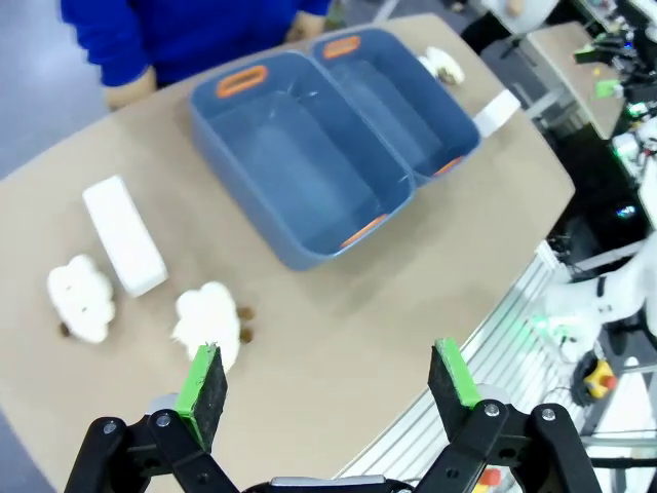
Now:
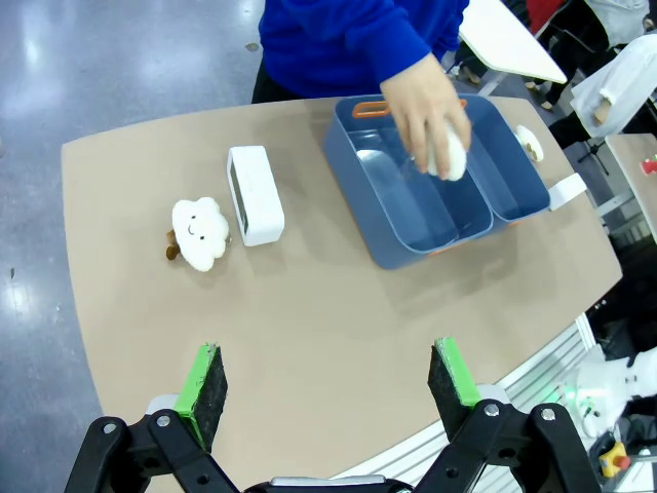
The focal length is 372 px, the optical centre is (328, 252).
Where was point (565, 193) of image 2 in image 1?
[495, 118]
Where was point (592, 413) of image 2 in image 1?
[568, 340]
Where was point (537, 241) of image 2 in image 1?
[473, 178]
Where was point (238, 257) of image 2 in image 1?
[132, 310]
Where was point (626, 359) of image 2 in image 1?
[595, 282]
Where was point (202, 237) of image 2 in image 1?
[84, 309]
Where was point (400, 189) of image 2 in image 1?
[299, 166]
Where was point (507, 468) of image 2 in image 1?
hidden
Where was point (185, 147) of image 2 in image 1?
[46, 197]
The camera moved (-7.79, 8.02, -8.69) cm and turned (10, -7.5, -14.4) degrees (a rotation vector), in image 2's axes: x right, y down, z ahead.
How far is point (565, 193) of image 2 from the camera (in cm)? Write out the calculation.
In image 1: (495, 118)
Lens distortion: too large to triangulate
Depth ≈ 73.0 cm
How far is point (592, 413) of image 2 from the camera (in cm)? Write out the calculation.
In image 1: (568, 340)
Lens distortion: too large to triangulate
Depth ≈ 71.7 cm
